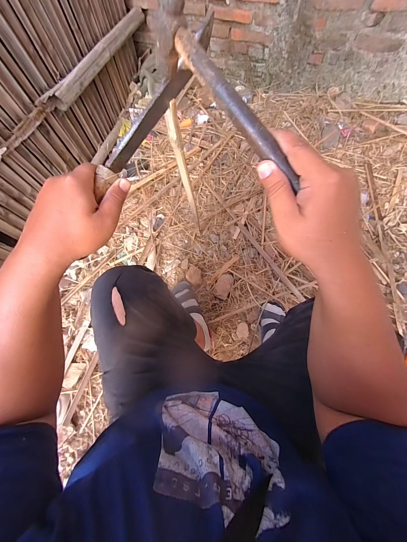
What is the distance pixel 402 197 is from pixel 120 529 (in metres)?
1.299

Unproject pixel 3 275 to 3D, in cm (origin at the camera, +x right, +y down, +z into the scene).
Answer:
(-19.9, 0.4, 22.0)

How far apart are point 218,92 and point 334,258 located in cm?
19.0

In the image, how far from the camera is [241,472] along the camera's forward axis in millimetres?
261

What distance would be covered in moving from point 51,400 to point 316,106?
1.495m

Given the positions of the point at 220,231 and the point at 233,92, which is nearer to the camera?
the point at 233,92

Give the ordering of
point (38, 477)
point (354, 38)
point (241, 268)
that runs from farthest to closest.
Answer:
1. point (354, 38)
2. point (241, 268)
3. point (38, 477)

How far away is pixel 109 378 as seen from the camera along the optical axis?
17.84 inches

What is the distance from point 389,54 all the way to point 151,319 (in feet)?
5.169

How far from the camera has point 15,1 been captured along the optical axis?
61.5 centimetres

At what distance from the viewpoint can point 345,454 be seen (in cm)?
24.7

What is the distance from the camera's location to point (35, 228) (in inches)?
8.72

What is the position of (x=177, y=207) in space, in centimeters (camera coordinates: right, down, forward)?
(-11.6, -28.2, 96.4)

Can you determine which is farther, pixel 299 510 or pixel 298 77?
pixel 298 77

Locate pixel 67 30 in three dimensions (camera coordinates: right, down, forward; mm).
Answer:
(-500, -884, 780)

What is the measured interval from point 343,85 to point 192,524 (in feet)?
5.457

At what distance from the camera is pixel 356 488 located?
0.735 ft

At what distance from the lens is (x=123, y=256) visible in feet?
2.985

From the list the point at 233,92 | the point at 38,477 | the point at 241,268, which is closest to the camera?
the point at 233,92

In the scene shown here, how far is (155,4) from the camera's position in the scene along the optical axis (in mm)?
1039

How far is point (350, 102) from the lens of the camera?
45.18 inches

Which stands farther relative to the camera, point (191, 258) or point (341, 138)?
point (341, 138)

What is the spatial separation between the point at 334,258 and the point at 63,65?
115.6 centimetres
